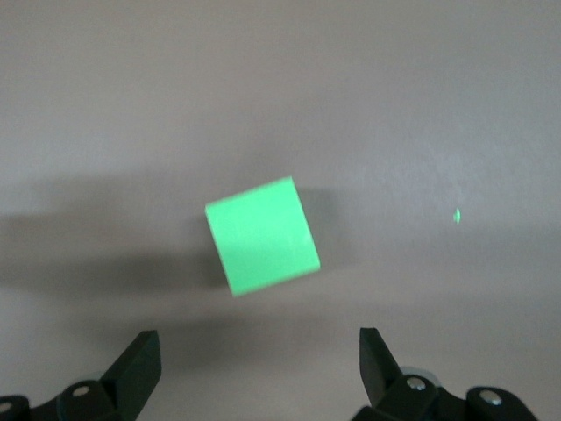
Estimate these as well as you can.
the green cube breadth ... 58 mm
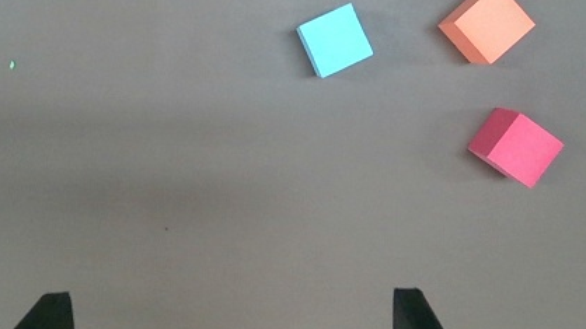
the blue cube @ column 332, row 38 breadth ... 62 mm
